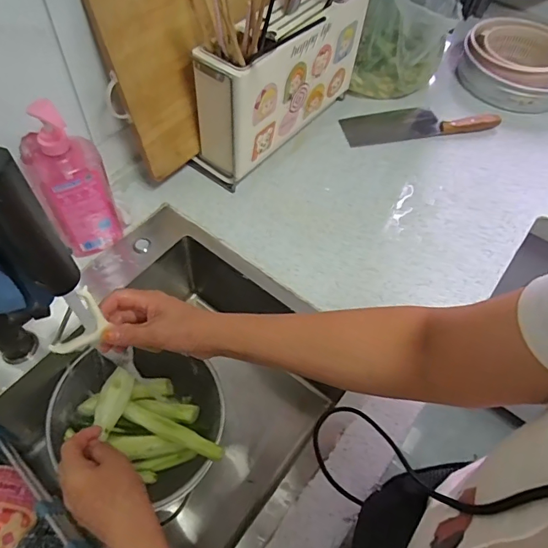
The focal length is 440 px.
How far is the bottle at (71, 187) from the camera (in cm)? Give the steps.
Opposite edges: (29, 105), (110, 247)
Actual span ~ 22.8 cm
Span in the image = sqrt((110 - 29)**2 + (247 - 105)**2) = 163 px
Depth = focal length * actual span / span in the image = 440 * 22.8 / 163 = 61.5 cm
